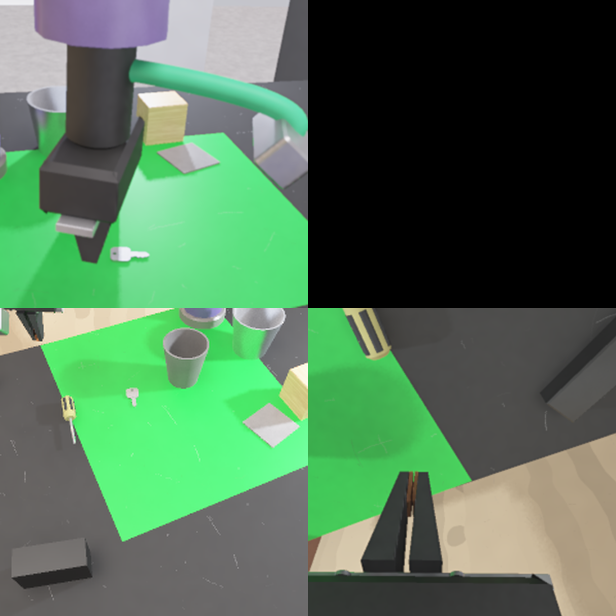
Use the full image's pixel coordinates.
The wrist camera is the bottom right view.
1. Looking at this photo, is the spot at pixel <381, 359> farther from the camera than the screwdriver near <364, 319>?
yes
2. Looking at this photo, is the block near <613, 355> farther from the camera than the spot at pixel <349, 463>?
no
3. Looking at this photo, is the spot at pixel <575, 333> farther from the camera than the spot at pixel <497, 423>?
no
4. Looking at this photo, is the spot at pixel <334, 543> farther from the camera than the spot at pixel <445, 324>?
yes
